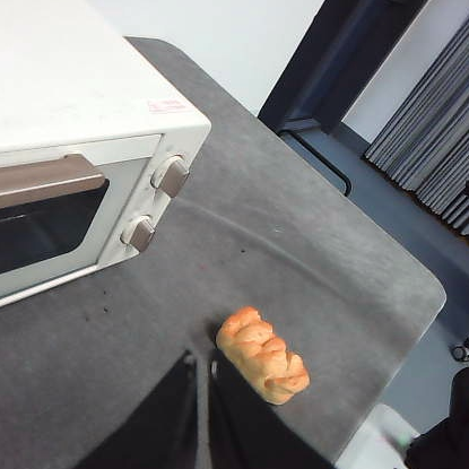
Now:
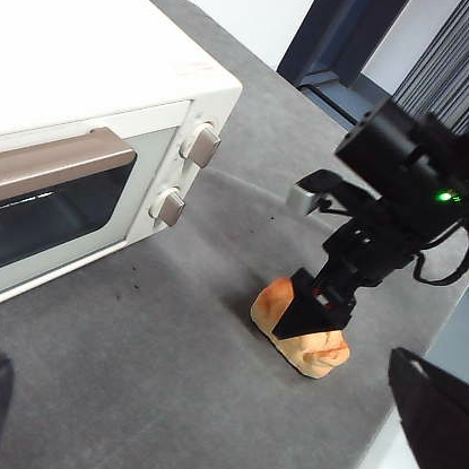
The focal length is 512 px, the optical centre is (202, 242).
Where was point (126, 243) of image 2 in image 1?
[97, 267]
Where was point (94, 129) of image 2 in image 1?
[67, 155]
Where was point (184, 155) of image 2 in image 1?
[155, 185]
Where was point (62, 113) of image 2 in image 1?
[38, 139]
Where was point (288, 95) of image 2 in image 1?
[265, 137]
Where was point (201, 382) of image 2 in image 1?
hidden
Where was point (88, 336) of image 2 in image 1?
[55, 355]
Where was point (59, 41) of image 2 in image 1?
[40, 75]
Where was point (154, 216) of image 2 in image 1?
[125, 242]
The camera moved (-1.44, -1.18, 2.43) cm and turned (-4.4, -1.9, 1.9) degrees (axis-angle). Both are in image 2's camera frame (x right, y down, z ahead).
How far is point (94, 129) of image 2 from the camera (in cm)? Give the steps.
In image 1: (67, 155)
Lens distortion: small
With the camera's turn undone = (67, 155) rotated by (4.4, 1.9, -1.9) degrees = (80, 119)
Shift in x = 80 − 94 = -14 px
Pixels from centre = 80 − 202 = -122 px
Depth = (focal length × move right − pixels from centre × move ahead) / shift = (512 × (-1.44) − (-122) × 2.43) / (-14) = (-737.28 − (-296.46)) / (-14) = -440.82 / (-14) = 31.5 cm
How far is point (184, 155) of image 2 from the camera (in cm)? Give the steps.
In image 1: (155, 185)
Lens distortion: small
With the camera's turn undone = (155, 185) rotated by (4.4, 1.9, -1.9) degrees = (169, 146)
Shift in x = 169 − 184 = -15 px
Pixels from centre = 169 − 202 = -33 px
Depth = (focal length × move right − pixels from centre × move ahead) / shift = (512 × (-1.44) − (-33) × 2.43) / (-15) = (-737.28 − (-80.19)) / (-15) = -657.09 / (-15) = 43.8 cm
